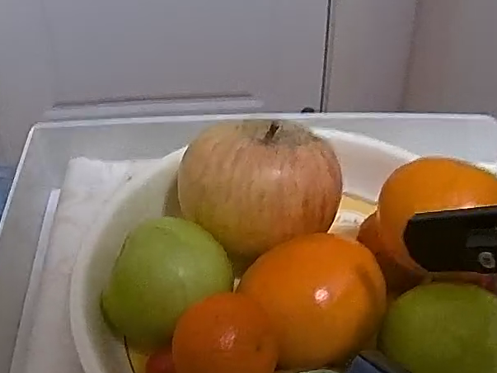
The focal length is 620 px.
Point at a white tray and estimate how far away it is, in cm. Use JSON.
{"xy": [13, 310], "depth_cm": 26.4}
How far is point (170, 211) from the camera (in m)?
0.302
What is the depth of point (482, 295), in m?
0.212
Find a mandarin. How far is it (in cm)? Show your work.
Location: (223, 347)
Opposite edges: (177, 372), (274, 327)
Apparent size = √((274 - 177)² + (372 - 327)²) = 107 px
True size ≈ 3.6 cm
Depth = focal length · true size / apparent size = 620 · 3.6 / 107 = 20.9 cm
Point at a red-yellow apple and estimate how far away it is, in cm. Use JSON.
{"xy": [260, 186], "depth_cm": 24.6}
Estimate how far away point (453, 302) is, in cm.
21.0
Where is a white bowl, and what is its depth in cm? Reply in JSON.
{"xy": [96, 360], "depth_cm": 22.5}
